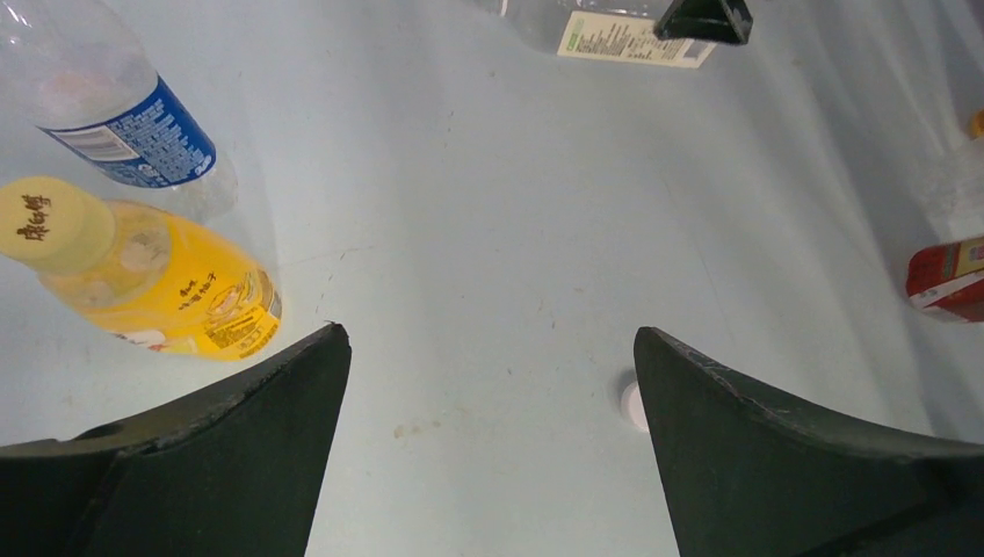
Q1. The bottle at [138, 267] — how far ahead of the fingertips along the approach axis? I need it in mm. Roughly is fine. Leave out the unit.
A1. 48

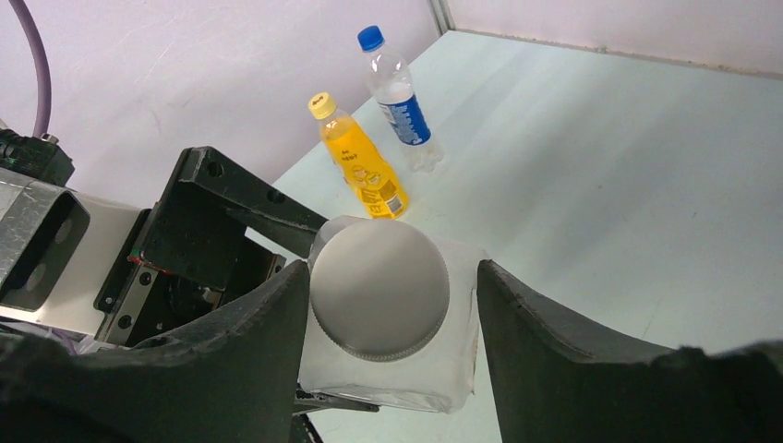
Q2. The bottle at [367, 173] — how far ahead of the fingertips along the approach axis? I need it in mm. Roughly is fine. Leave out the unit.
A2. 304

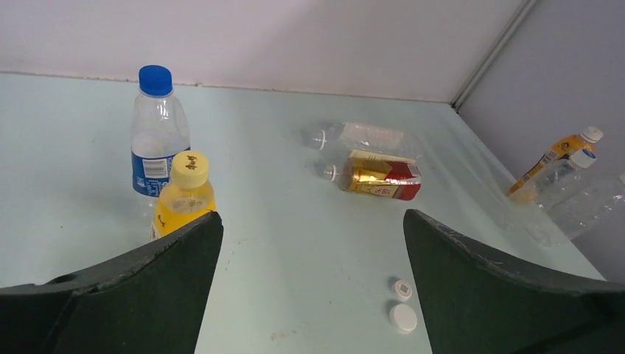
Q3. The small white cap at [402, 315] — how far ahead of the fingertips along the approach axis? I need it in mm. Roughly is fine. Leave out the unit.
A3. 56

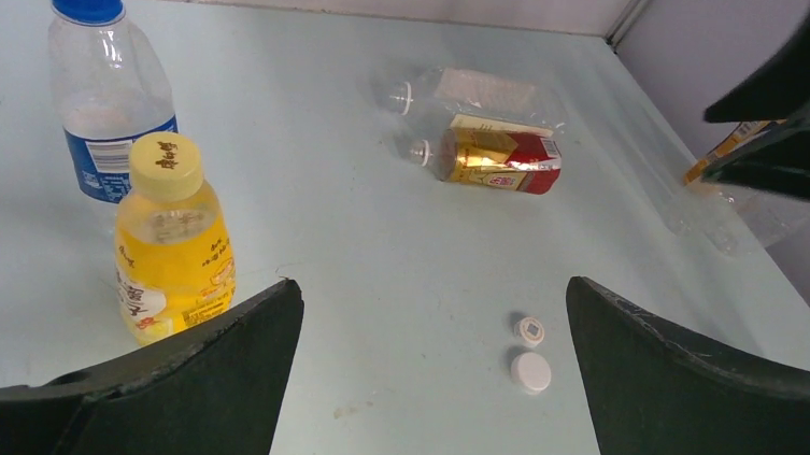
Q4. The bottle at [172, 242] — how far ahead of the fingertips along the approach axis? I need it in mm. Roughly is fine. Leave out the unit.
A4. 66

